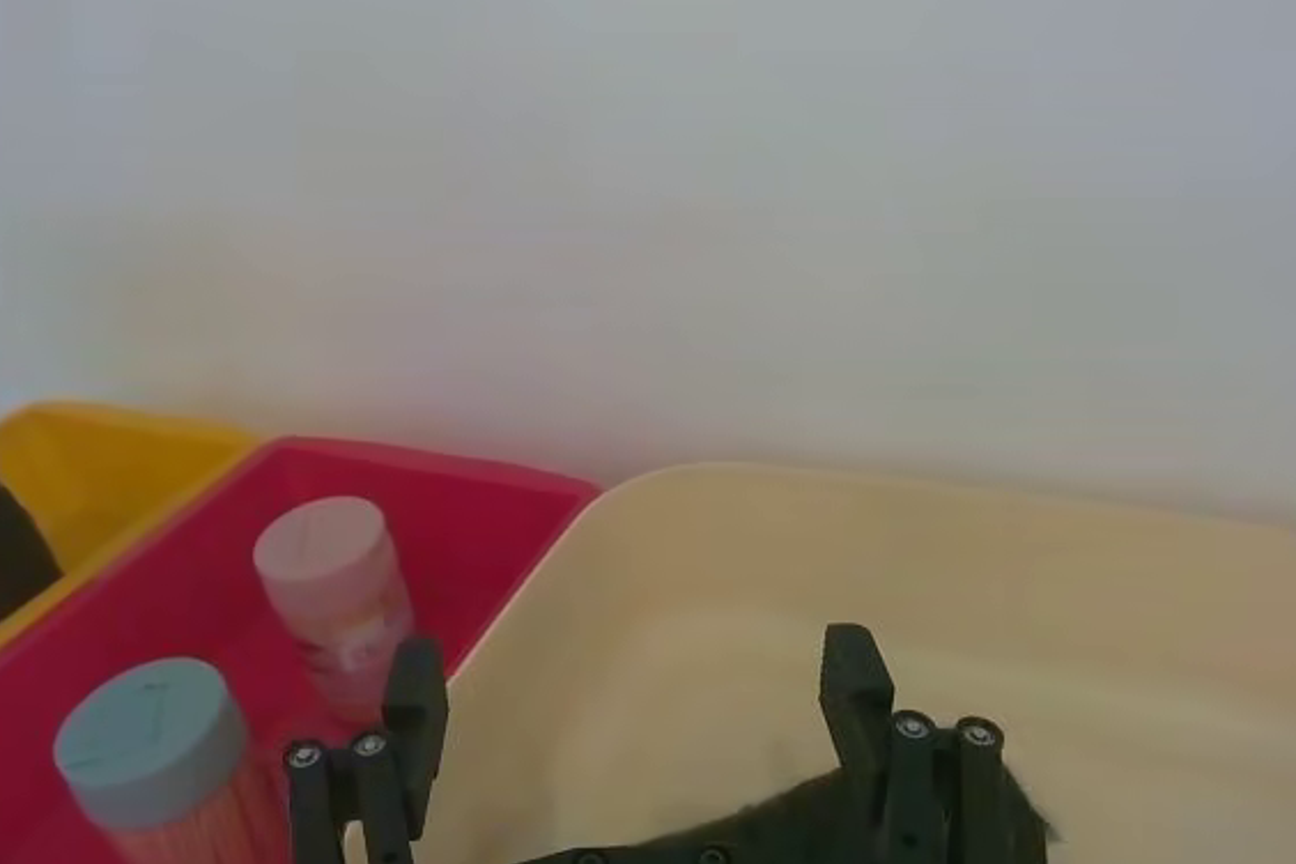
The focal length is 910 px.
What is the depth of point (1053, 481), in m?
0.343
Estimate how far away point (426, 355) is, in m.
0.438
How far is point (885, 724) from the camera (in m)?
0.150
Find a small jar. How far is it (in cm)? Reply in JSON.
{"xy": [155, 759], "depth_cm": 25.7}
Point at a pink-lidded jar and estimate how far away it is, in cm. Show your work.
Position in the image: (327, 568)
Endpoints: (289, 629), (404, 590)
Size in the image = sqrt((404 - 289)^2 + (629 - 590)^2) = 121 px
Actual size: about 4.4 cm
Depth = focal length * actual size / size in the image = 910 * 4.4 / 121 = 33.1 cm
